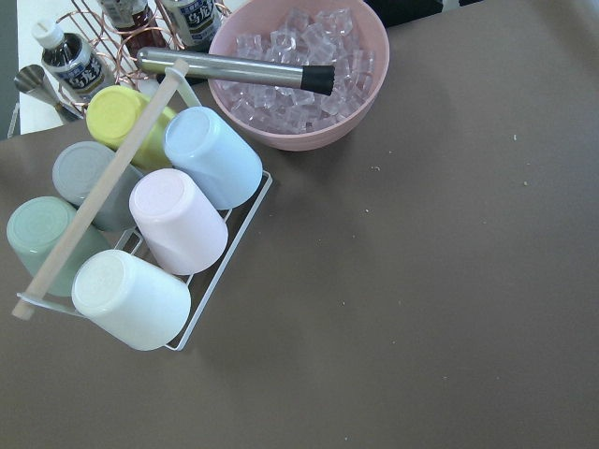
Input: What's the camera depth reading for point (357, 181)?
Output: 0.518 m
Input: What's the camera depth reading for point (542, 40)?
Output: 0.550 m
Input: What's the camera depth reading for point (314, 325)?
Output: 0.471 m
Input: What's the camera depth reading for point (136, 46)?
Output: 0.612 m
